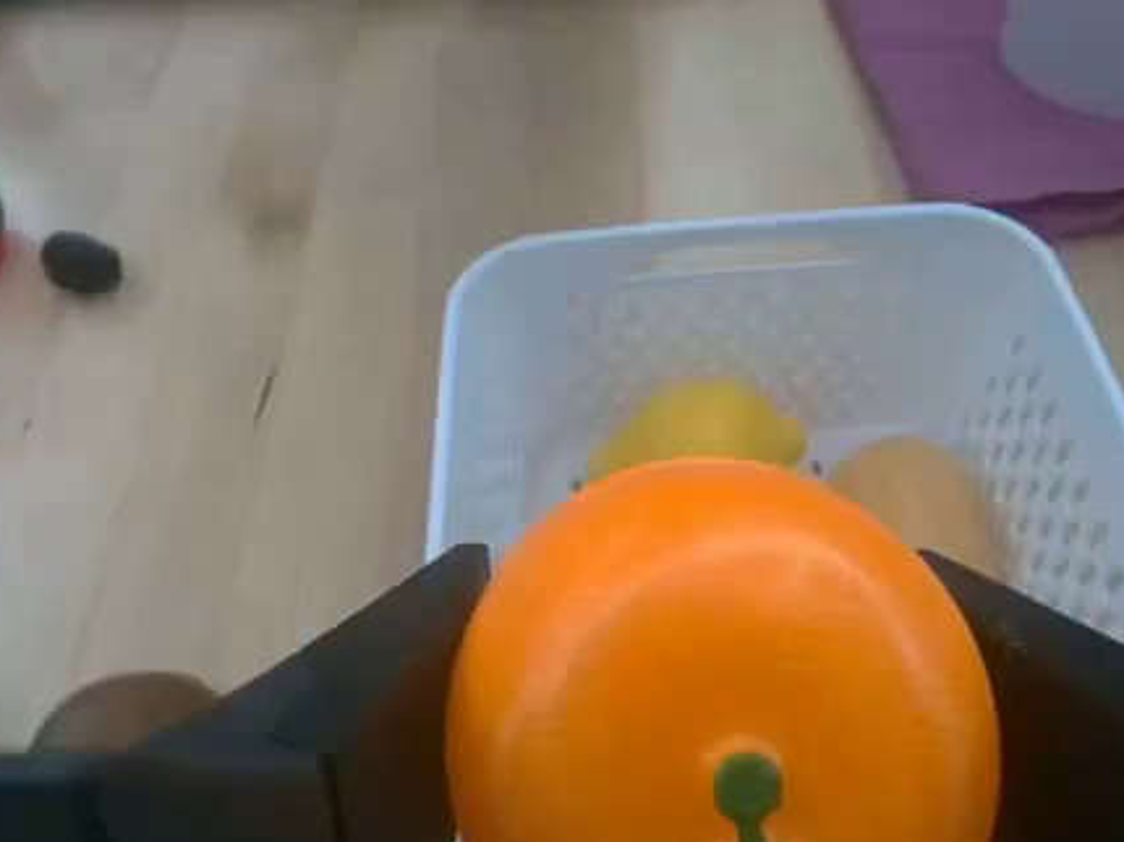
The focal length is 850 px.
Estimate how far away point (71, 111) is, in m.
0.412
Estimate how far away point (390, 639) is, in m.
0.080
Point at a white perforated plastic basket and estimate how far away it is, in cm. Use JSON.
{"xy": [897, 315], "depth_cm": 24.0}
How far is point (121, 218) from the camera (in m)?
0.367
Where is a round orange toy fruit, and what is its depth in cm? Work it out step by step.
Position in the image: (722, 723)
Endpoints: (450, 700), (991, 700)
Apparent size = 991 - 450 = 541 px
Physical size ~ 4.8 cm
Distance = focal length * physical size / apparent size = 850 * 4.8 / 541 = 7.5 cm
